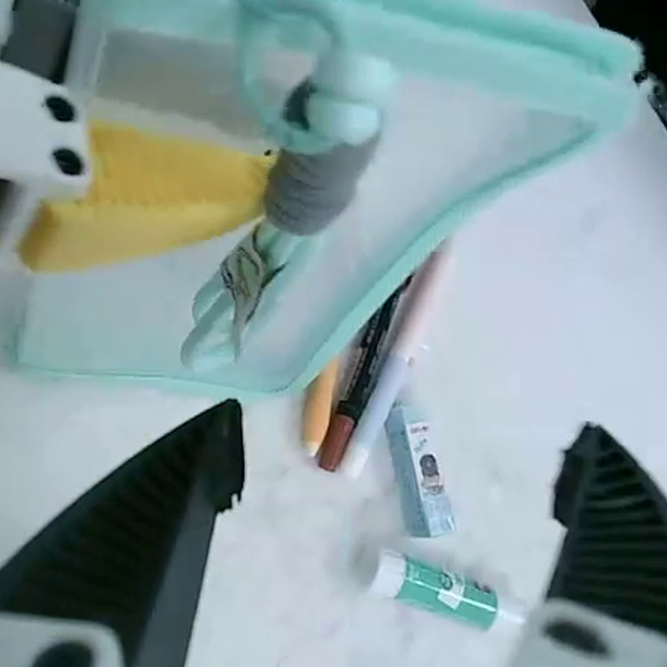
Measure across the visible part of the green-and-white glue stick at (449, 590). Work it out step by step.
Physical size ≈ 1.8 cm
Edge pixels: (441, 614), (455, 574)
Size in the image = √((455 − 441)² + (614 − 574)²) = 42 px
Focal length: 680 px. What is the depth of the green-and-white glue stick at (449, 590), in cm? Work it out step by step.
Distance from the camera = focal length × physical size ÷ size in the image = 680 × 1.8 ÷ 42 = 29.1 cm
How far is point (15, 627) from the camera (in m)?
0.08
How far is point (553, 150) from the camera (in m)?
0.16
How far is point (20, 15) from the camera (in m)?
0.12
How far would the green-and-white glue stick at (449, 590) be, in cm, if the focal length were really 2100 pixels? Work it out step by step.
Distance from the camera = focal length × physical size ÷ size in the image = 2100 × 1.8 ÷ 42 = 90.0 cm
